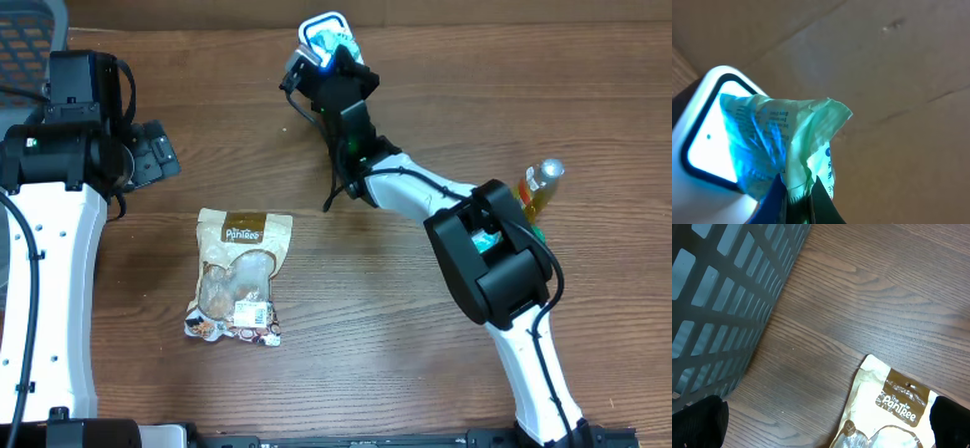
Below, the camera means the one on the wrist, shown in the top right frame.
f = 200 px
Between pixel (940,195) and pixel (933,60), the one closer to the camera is pixel (933,60).
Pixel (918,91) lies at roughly 0.244 meters from the camera.
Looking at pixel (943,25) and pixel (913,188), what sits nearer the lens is pixel (943,25).
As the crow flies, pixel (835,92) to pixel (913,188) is 0.191 meters.
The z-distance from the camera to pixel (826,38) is 0.226 meters.
